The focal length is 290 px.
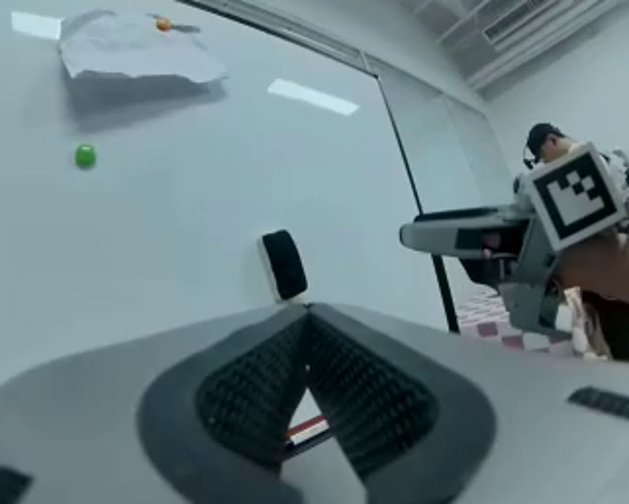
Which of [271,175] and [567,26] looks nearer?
[271,175]

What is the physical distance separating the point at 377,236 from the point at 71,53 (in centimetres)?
68.5

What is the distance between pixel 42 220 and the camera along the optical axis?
0.949 ft

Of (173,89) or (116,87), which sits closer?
(116,87)

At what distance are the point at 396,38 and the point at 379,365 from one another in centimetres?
284.8

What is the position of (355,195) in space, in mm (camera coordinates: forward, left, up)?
(655, -94, 125)

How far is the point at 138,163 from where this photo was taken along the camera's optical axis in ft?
1.216

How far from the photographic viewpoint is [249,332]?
3.73 inches

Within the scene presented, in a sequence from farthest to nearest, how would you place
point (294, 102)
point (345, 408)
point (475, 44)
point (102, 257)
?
point (475, 44), point (294, 102), point (102, 257), point (345, 408)

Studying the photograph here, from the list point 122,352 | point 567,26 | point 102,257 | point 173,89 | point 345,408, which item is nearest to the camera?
point 122,352

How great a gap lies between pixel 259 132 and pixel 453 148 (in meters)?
2.212

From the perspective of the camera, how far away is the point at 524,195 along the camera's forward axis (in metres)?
0.214

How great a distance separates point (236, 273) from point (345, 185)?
0.325 m

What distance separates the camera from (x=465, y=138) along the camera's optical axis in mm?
2453

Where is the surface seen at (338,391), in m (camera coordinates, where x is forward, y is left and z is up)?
(0.104, -0.008, -0.049)

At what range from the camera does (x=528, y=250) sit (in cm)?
21.8

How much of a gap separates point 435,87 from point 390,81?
2.590ft

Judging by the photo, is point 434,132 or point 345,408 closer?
point 345,408

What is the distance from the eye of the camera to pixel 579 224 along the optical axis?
0.186m

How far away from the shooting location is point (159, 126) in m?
0.396

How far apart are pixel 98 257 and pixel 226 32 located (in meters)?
0.520

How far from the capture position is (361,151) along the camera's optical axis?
0.708 metres

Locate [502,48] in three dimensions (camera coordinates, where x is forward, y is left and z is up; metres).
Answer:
(2.583, -2.293, 2.251)
